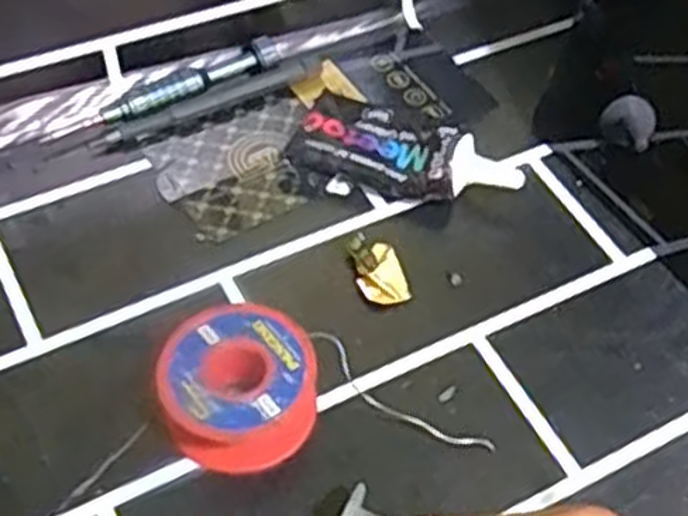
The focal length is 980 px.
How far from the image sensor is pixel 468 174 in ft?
1.38

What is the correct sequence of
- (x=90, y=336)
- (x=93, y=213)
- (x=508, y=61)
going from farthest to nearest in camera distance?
(x=508, y=61) → (x=93, y=213) → (x=90, y=336)

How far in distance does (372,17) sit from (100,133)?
0.483ft

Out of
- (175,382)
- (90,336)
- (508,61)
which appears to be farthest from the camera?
(508,61)

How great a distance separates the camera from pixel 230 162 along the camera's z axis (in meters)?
0.43

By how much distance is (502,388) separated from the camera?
0.37m

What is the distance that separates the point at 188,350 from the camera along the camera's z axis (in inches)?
13.53

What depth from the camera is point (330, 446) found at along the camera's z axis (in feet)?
1.18

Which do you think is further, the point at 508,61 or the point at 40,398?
the point at 508,61

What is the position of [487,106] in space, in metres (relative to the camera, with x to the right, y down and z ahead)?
(0.069, -0.074, 0.472)

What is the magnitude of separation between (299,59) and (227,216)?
0.10 meters

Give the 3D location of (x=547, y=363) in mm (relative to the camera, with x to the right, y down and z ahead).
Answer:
(79, 41, 375)

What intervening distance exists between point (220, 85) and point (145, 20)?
4.4 cm

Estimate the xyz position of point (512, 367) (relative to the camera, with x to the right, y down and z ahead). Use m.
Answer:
(0.065, 0.042, 0.376)

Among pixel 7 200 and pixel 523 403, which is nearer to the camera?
pixel 523 403

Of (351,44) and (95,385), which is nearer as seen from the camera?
(95,385)

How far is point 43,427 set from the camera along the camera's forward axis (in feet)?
1.18

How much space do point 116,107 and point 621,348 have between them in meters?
0.24

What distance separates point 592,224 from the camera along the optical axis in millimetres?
419

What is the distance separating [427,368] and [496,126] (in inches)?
5.43

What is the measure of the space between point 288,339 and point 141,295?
0.235 ft

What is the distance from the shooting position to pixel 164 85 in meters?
0.45

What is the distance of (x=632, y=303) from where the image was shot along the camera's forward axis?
15.53 inches
